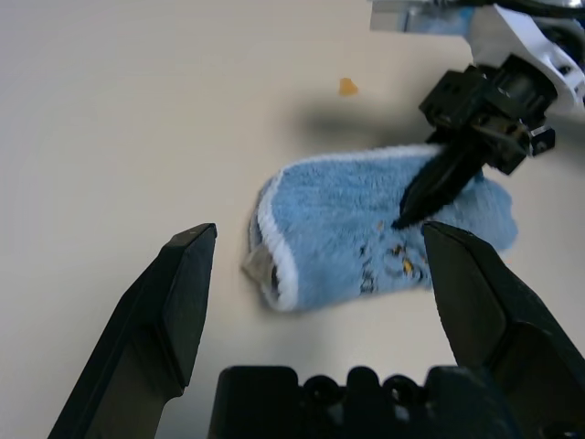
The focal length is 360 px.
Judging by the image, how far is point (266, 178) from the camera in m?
0.280

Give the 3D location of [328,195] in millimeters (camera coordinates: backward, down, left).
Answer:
(-232, -17, -23)

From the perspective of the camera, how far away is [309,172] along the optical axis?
238mm

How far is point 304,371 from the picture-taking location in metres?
0.204

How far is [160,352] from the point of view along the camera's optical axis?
7.6 centimetres

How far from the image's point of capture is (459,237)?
100 mm

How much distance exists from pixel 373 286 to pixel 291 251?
2.17 inches

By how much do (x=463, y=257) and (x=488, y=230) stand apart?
17.4 cm

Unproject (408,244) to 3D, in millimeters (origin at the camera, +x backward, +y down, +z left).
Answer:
(-228, 15, -73)

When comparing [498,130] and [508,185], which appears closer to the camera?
[498,130]

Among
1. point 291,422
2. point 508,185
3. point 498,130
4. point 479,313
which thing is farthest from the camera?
point 508,185

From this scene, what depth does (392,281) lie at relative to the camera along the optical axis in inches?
8.70

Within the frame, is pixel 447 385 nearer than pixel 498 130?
Yes

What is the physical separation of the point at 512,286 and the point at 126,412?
0.084 m

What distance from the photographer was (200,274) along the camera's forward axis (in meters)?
0.102

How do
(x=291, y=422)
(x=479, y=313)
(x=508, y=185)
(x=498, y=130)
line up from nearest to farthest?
(x=291, y=422) → (x=479, y=313) → (x=498, y=130) → (x=508, y=185)

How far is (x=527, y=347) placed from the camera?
72 mm

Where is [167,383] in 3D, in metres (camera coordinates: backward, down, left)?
(-0.082, 0.037, 0.028)

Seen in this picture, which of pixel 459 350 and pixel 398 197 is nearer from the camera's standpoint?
pixel 459 350

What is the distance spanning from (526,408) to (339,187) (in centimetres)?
17.3

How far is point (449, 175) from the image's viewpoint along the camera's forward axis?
0.728 ft
